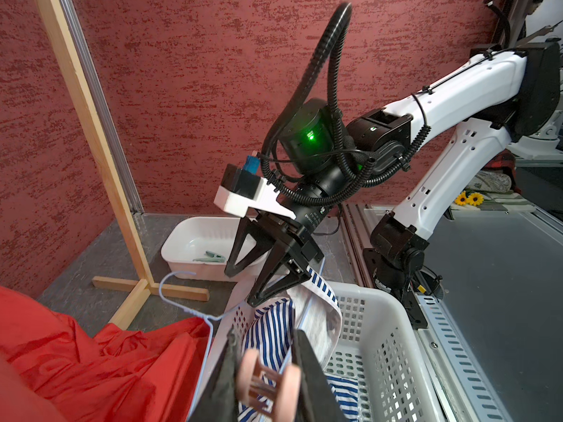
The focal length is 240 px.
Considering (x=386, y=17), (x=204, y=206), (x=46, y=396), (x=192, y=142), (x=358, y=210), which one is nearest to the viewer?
(x=46, y=396)

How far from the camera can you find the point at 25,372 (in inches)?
11.61

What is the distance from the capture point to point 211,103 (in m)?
0.654

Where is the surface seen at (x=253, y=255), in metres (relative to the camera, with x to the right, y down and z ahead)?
(-0.041, 0.058, 0.333)

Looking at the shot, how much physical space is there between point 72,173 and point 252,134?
1.601 ft

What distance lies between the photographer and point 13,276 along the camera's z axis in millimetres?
450

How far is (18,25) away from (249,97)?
1.642 feet

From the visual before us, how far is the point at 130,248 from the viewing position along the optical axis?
1.448ft

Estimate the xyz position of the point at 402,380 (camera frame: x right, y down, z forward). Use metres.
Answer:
(0.154, 0.203, 0.316)

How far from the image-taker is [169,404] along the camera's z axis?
316 mm

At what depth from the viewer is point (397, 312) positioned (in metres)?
0.360

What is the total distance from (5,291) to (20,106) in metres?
0.382

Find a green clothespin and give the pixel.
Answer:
[210, 257]

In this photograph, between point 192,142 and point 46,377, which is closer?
point 46,377

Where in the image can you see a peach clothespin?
[267, 379]

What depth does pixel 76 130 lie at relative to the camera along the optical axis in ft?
1.938

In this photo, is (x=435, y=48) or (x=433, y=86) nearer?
(x=433, y=86)

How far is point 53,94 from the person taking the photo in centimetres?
52.9

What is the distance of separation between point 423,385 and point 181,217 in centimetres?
69.2
